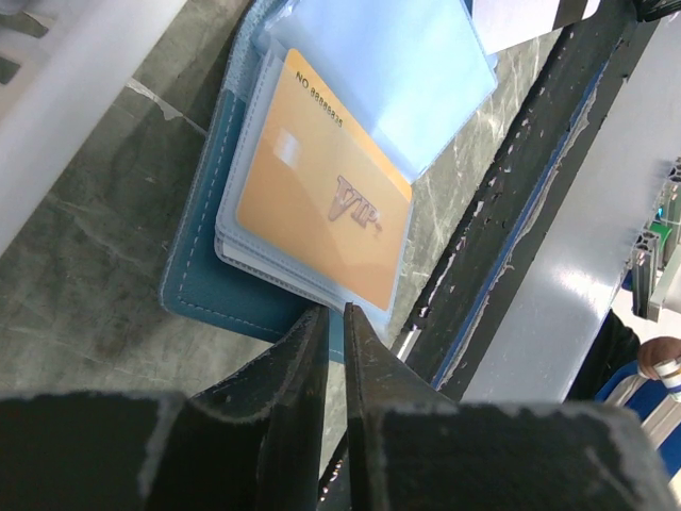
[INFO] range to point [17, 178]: 7 centimeters
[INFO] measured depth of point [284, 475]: 6 centimeters
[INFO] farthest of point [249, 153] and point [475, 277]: point [475, 277]
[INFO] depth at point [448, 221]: 25 centimeters
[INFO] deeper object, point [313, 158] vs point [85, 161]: point [313, 158]
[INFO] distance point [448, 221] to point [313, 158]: 13 centimeters
